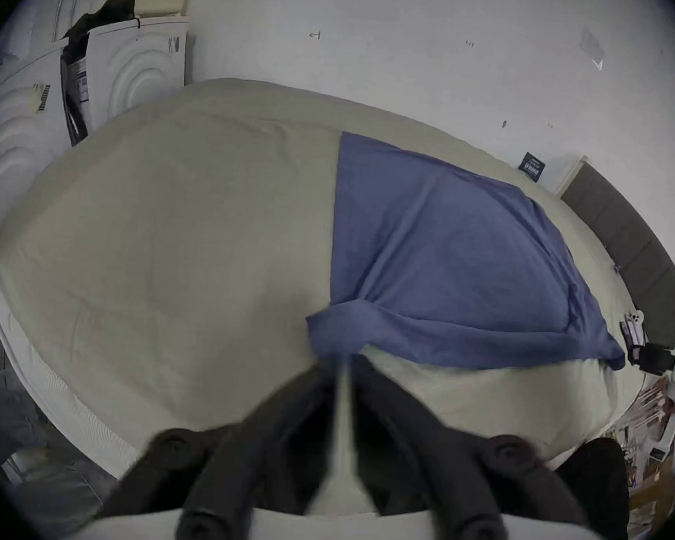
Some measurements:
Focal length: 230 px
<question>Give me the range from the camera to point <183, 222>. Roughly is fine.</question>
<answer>22 cm.</answer>
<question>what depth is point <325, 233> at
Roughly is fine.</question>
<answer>Maybe 26 cm.</answer>
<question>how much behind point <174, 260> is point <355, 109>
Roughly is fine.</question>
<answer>Depth difference is 49 cm.</answer>
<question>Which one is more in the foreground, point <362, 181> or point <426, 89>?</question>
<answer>Closer: point <362, 181></answer>
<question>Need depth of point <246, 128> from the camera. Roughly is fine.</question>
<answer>Maybe 38 cm.</answer>
